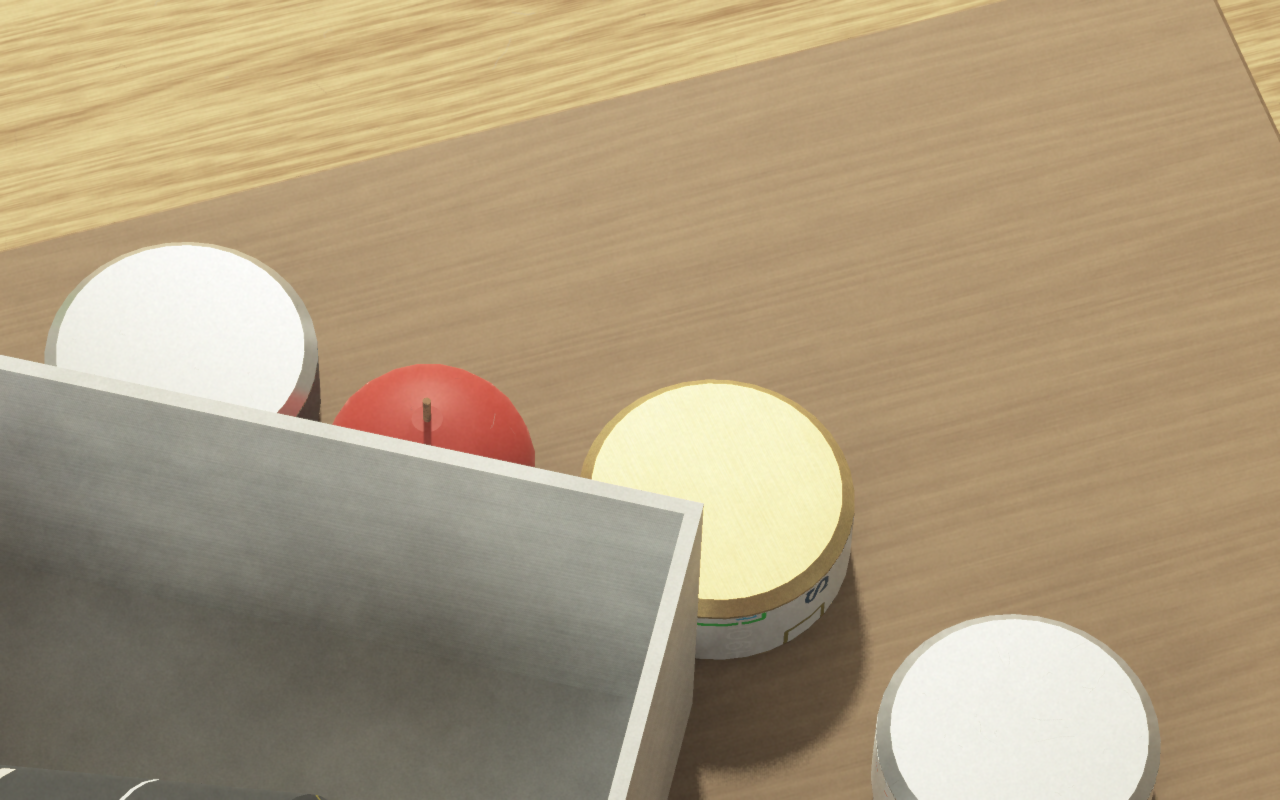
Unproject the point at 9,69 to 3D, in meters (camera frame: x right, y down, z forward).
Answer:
(-0.318, -0.167, 2.549)

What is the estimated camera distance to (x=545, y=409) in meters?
1.601

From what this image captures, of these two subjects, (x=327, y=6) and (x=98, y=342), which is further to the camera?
(x=327, y=6)

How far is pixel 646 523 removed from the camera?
1.452 meters

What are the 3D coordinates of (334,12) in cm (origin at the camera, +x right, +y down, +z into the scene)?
(-15.6, -19.7, 257.1)

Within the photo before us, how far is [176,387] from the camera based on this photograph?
1.561 metres

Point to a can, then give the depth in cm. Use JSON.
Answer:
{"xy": [750, 500], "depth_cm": 154.4}

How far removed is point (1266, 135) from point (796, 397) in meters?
0.187

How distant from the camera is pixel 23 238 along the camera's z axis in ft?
8.186

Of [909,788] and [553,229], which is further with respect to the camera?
[553,229]

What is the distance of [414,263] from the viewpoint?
1.629 meters

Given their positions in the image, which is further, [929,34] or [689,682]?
[929,34]

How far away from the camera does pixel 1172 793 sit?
5.028 feet

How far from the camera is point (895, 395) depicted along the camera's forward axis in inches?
63.22

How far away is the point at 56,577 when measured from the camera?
5.123ft

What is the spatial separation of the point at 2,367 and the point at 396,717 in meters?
0.170

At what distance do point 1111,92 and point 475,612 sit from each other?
0.303 meters

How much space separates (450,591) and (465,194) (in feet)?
0.592
